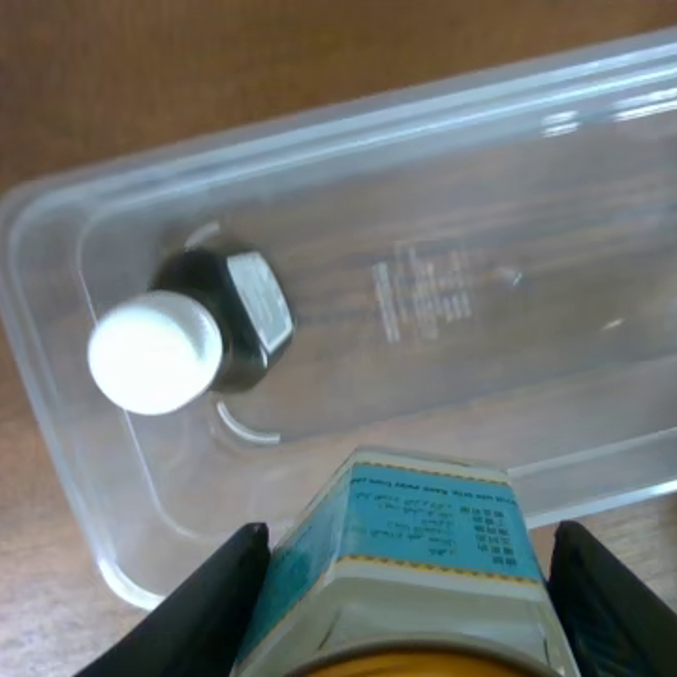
Q: Looking at the picture, what's the actual width of the white cap? Reply in plain English.
A: Close to 33 millimeters.
Q: Give me the depth of the white cap. Reply in plain English.
A: Its depth is about 157 millimeters.
Q: Tell me the distance from the viewpoint to the container seen at (645,279). Reply in plain English.
A: Approximately 280 millimeters.
